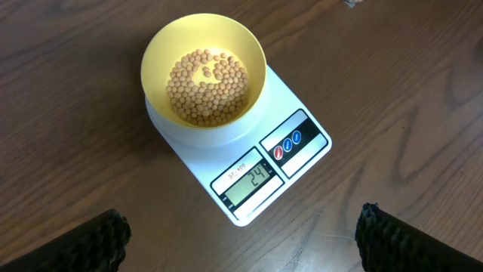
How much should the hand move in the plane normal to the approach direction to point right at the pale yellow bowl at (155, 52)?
8.5 cm left, 4.1 cm up.
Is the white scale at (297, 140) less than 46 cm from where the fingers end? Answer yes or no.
Yes.
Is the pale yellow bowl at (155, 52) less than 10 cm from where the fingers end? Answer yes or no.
No.
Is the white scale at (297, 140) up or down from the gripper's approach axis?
Down.
